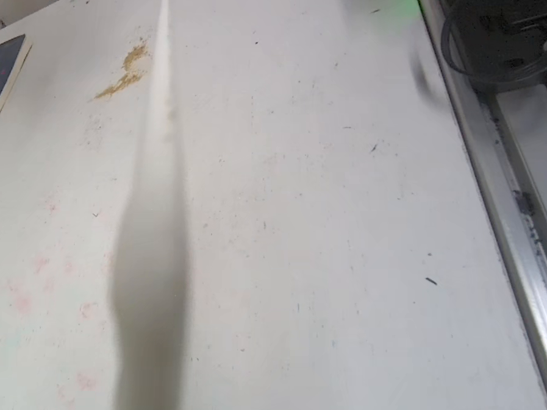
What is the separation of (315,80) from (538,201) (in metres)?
0.150

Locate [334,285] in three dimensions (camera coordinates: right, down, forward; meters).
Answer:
(0.030, 0.042, 0.248)

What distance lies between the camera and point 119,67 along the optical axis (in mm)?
412

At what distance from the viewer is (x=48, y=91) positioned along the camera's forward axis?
0.433m

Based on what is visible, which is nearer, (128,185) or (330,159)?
(330,159)

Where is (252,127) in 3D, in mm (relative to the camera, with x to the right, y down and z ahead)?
(-18, -55, 321)

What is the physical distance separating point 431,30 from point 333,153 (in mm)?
109

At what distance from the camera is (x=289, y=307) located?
24.6cm

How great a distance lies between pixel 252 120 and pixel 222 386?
0.594 ft

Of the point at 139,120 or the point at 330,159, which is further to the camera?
the point at 139,120

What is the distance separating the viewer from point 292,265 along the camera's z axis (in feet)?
0.848

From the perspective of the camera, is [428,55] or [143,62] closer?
[428,55]

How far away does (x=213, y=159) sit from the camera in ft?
1.035

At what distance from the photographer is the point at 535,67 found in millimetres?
278

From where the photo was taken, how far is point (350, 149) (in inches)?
11.41

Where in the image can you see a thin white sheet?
(158, 231)

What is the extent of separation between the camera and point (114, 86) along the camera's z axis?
39.8cm
